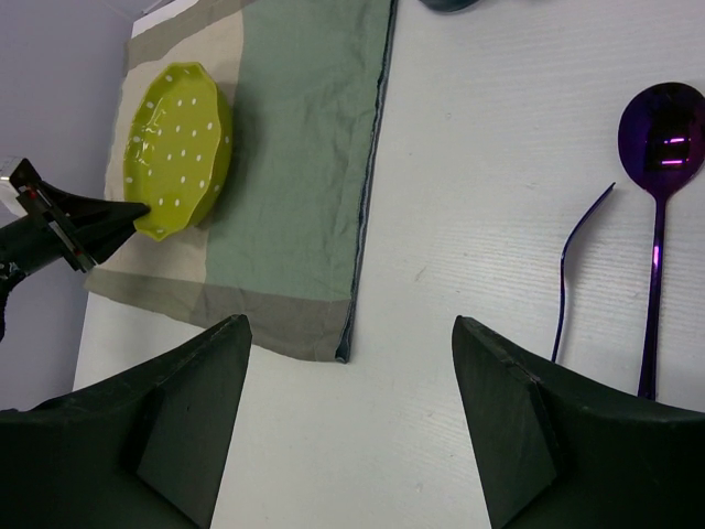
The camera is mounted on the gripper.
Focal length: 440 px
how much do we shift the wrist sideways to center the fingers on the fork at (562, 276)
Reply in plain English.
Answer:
Close to 12.4cm to the right.
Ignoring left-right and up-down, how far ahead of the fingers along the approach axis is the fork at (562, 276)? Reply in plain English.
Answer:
Still 7.9cm.
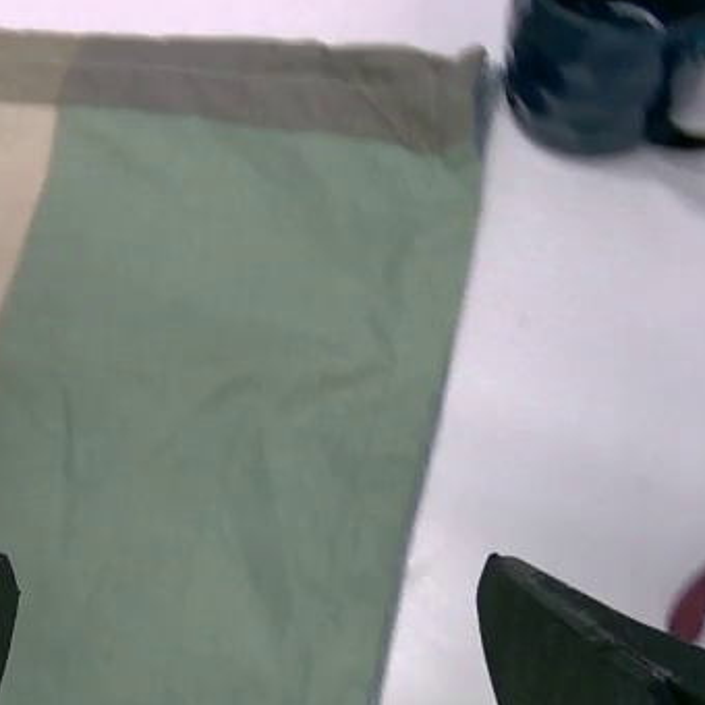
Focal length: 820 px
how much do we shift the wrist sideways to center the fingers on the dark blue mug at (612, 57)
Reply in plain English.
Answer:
Close to 13.5cm to the right.
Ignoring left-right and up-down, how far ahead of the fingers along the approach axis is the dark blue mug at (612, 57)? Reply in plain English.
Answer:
Still 22.4cm.
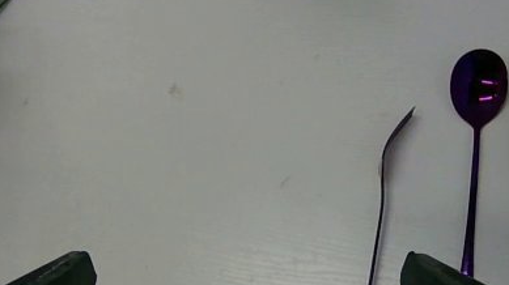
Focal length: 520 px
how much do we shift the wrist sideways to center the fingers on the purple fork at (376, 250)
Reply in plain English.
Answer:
Close to 9.5cm to the right.
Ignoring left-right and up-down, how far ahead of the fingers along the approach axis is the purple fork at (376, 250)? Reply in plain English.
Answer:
Still 13.2cm.
